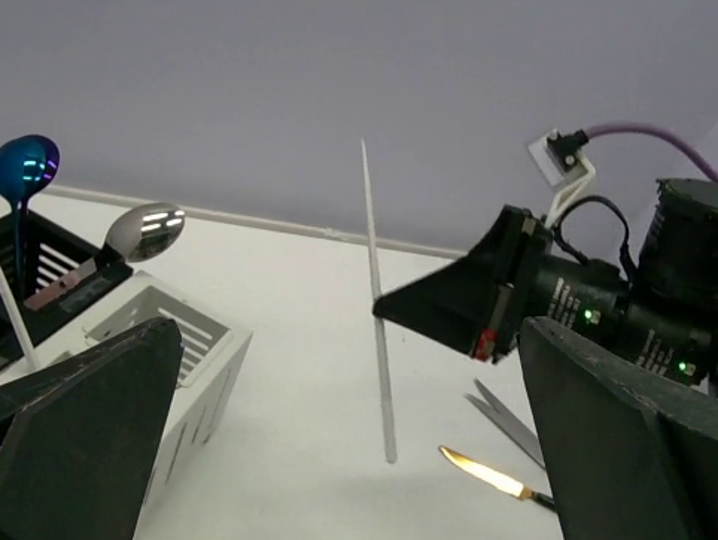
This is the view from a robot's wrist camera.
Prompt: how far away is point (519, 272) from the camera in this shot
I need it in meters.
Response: 0.352

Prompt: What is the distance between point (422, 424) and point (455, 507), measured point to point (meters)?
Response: 0.099

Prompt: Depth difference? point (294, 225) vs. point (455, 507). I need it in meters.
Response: 0.279

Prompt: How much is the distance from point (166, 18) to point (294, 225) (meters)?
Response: 0.322

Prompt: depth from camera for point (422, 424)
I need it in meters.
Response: 0.646

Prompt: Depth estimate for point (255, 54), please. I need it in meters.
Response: 0.696

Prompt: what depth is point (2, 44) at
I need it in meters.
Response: 0.626

